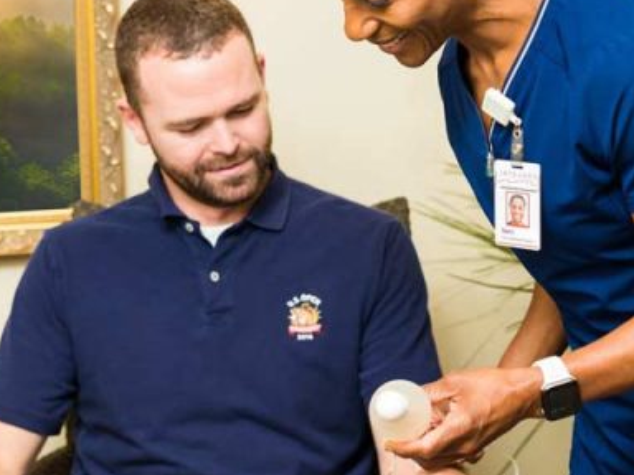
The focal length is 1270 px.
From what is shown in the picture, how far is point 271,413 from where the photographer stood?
1.94 m

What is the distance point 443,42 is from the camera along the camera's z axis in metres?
1.46

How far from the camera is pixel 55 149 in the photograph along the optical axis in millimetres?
2458

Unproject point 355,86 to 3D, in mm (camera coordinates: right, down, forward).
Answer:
(78, -306, 2560)

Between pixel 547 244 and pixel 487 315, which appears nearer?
pixel 547 244

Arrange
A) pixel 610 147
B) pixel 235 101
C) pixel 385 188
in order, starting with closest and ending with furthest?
pixel 610 147, pixel 235 101, pixel 385 188

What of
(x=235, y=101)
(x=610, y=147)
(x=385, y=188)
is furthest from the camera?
(x=385, y=188)

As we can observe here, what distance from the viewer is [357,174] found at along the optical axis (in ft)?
8.50

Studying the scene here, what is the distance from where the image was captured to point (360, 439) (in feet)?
6.56

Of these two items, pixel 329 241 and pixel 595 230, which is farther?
pixel 329 241

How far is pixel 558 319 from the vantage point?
1.77 m

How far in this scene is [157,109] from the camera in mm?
1959

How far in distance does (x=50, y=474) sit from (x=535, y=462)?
1168 mm

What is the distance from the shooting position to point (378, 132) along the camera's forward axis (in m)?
2.58

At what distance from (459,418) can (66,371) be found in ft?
2.82

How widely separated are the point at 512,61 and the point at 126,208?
0.86 meters

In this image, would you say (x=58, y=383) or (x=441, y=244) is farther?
(x=441, y=244)

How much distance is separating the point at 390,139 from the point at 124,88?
73cm

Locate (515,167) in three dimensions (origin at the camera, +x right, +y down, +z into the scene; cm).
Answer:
(23, -8, 147)

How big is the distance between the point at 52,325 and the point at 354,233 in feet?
1.66

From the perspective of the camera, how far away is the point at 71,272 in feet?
6.64

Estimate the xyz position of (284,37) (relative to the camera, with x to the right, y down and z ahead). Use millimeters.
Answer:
(-64, -402, 2528)

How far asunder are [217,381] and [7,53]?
0.86 meters
